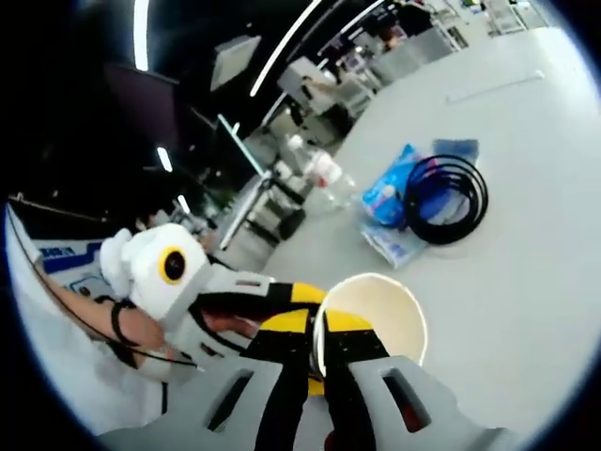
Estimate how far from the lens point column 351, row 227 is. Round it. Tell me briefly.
About 35 centimetres from the camera.
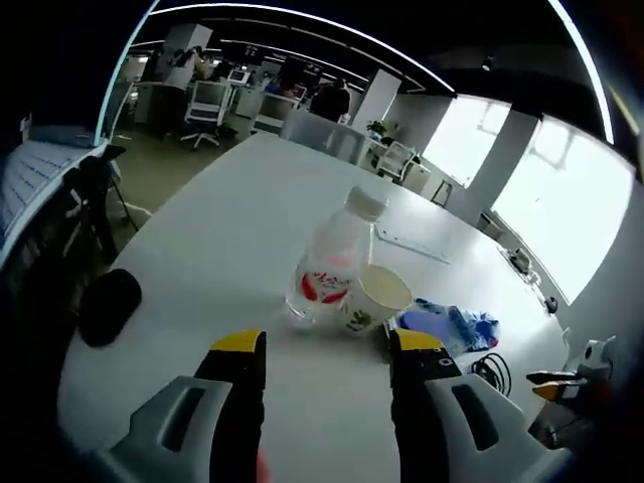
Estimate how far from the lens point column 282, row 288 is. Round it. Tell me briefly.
About 28 centimetres from the camera.
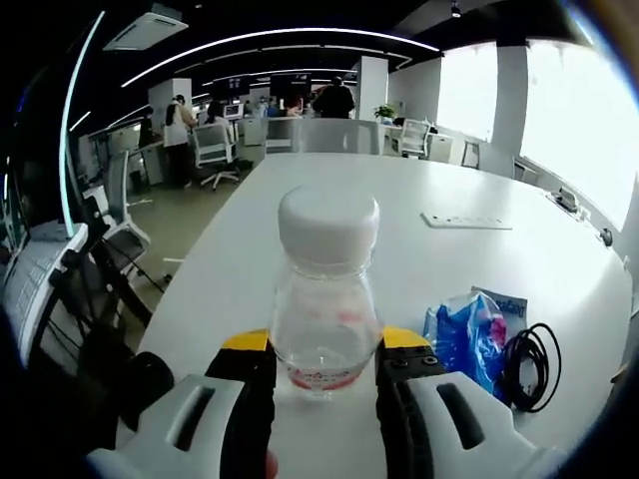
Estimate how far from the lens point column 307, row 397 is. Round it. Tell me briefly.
About 15 centimetres from the camera.
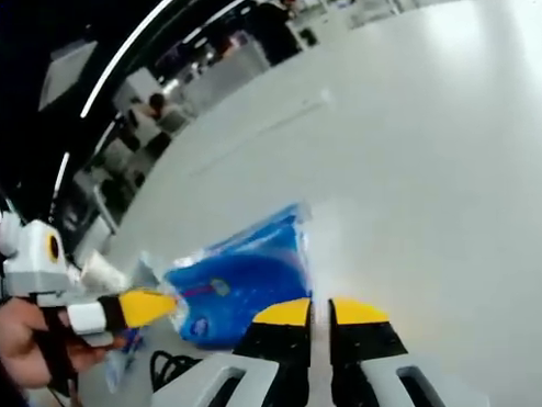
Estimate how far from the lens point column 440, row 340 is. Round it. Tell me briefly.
About 8 centimetres from the camera.
